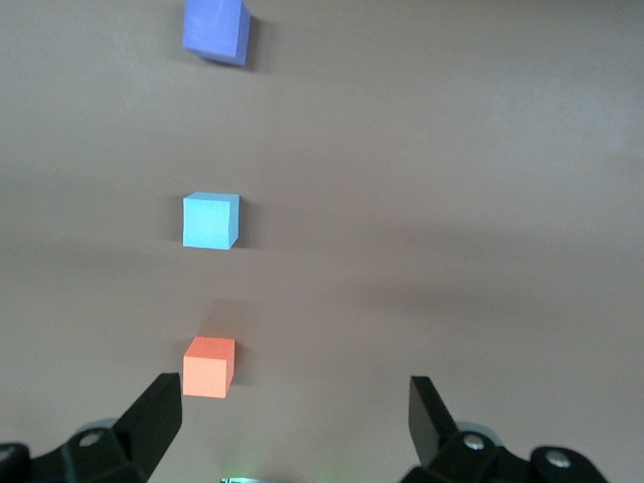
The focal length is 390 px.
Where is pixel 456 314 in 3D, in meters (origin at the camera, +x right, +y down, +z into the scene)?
(0.202, 0.110, 0.596)

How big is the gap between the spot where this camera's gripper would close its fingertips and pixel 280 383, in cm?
48.9

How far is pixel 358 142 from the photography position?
524 millimetres

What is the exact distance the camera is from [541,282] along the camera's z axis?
23.06 inches

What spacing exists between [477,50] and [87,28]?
1.616ft

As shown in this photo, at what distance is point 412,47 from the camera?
0.49m

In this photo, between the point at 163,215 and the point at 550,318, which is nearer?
the point at 163,215

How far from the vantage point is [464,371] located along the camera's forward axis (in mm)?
623

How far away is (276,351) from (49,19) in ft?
1.75

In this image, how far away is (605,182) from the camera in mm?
548

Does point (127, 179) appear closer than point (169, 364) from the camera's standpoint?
Yes

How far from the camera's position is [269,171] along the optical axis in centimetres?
53.2

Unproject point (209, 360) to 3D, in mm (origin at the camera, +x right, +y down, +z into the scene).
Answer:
(-161, 165, 544)

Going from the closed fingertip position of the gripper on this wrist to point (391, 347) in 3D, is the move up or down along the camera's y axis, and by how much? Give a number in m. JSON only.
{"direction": "down", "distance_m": 0.104}

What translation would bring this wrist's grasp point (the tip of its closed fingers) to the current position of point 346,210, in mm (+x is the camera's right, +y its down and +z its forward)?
(42, -105, 385)

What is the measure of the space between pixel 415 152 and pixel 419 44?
13.5cm

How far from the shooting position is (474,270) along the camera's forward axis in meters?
0.58

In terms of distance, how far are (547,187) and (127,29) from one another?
0.60 m

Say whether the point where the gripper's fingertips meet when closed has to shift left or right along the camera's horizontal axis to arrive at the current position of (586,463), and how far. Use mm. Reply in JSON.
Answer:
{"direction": "right", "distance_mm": 75}

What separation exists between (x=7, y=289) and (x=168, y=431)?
59.1cm

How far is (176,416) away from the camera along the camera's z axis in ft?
0.50

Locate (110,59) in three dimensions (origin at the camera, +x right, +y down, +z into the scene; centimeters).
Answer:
(-27.2, -23.2, 48.9)

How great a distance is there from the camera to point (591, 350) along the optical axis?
0.62m

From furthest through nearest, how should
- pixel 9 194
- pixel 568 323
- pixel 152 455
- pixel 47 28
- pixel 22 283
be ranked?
pixel 568 323, pixel 22 283, pixel 9 194, pixel 47 28, pixel 152 455

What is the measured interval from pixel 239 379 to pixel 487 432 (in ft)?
1.40

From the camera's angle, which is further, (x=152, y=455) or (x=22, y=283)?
(x=22, y=283)

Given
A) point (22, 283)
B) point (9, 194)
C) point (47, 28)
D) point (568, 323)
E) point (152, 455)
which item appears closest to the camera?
point (152, 455)
